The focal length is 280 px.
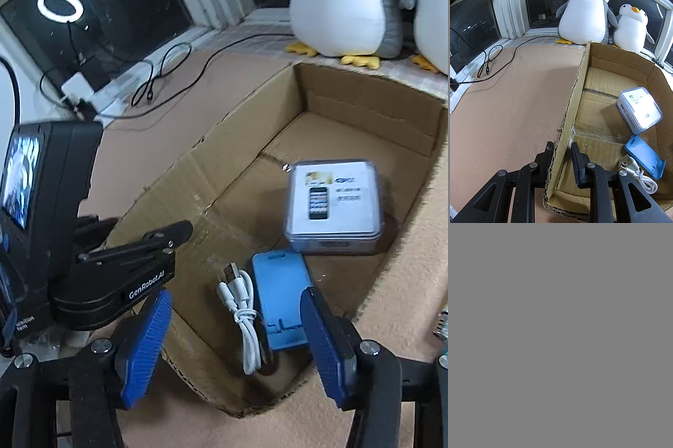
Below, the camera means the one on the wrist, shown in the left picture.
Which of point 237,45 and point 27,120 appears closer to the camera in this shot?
point 27,120

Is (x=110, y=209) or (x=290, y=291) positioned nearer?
(x=290, y=291)

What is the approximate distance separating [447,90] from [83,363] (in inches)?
16.51

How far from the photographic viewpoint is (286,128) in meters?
0.28

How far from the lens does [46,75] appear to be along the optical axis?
0.38 metres

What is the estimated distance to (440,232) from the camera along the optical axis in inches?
6.74

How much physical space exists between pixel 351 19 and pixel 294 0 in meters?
0.10

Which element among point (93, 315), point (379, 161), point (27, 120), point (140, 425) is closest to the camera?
point (93, 315)

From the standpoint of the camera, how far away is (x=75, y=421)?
0.150 ft

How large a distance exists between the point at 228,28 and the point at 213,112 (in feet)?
1.22

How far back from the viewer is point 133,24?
18.51 inches

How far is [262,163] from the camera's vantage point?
0.27m

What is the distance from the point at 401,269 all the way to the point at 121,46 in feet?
2.05

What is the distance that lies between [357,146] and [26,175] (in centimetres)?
25.9

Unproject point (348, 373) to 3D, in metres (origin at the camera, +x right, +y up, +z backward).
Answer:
(0.034, -0.042, -0.065)

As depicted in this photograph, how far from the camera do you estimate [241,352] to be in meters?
0.18

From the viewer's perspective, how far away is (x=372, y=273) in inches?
6.91

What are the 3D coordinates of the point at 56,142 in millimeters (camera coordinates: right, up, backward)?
(-73, 35, -101)

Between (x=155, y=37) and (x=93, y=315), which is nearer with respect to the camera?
(x=93, y=315)

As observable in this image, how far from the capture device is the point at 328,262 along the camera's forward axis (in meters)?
0.19

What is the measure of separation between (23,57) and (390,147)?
0.57 m

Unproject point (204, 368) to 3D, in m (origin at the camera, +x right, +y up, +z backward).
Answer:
(-0.013, -0.092, -0.162)

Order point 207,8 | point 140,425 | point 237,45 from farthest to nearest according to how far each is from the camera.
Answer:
1. point 207,8
2. point 237,45
3. point 140,425
